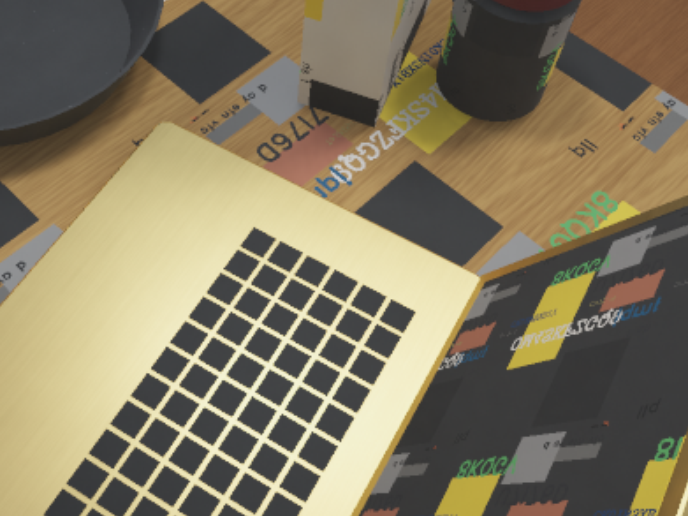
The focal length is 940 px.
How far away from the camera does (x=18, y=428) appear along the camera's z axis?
499 mm

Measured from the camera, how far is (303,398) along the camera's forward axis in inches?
20.64

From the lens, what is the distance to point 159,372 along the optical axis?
20.60 inches

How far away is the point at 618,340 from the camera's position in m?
0.409

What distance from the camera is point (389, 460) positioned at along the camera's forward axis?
50.2 cm

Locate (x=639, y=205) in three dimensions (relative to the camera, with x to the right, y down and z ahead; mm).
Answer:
(191, -35, 631)

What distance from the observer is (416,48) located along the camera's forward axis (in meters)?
0.687

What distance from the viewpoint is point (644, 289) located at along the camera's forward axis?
0.420 m

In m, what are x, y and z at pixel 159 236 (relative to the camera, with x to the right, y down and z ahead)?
(-0.113, -0.013, 0.570)

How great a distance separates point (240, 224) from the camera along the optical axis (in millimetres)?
580
